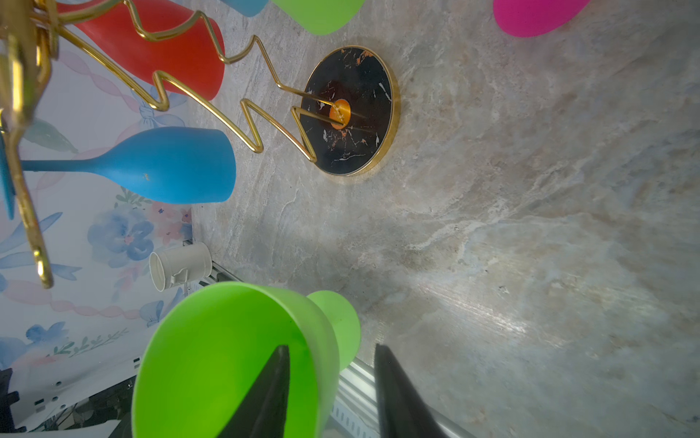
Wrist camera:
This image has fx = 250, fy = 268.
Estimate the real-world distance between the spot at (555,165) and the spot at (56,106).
It's about 82.0 centimetres.
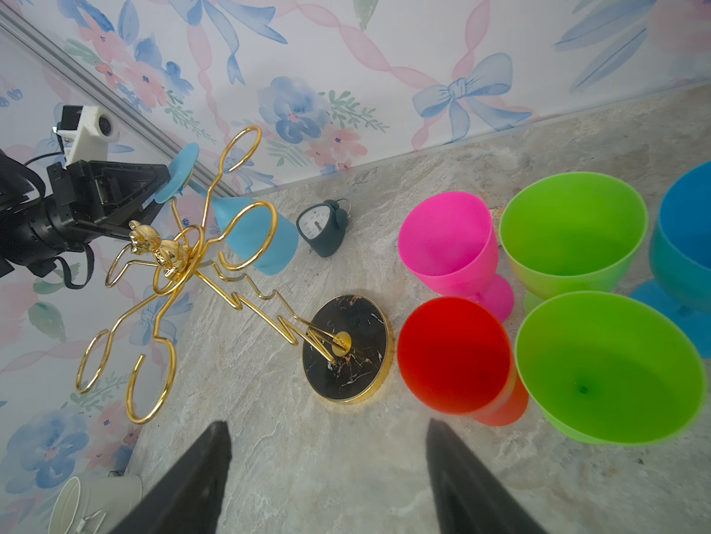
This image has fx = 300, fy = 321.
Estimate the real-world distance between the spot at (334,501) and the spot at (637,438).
It's about 33.9 centimetres.
